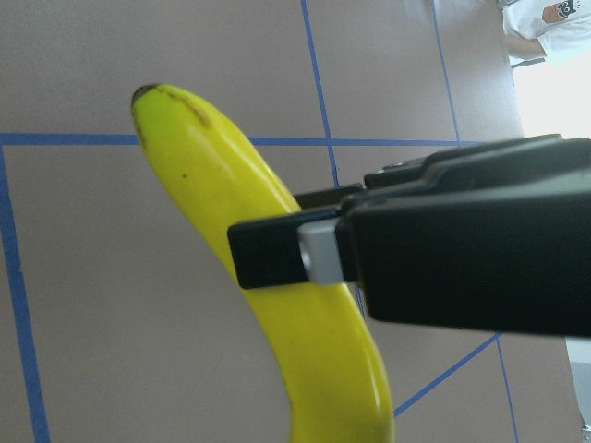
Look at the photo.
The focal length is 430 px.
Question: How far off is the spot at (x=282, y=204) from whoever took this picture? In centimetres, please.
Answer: Approx. 14.2 cm.

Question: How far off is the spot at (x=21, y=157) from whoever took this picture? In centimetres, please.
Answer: Approx. 34.3 cm.

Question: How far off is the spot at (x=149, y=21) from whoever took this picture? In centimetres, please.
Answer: Approx. 43.7 cm.

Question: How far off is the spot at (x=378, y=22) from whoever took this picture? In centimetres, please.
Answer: Approx. 73.1 cm.

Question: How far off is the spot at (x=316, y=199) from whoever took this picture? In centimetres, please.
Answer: Approx. 16.2 cm.

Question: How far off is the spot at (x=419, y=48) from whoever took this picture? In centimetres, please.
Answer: Approx. 81.8 cm.

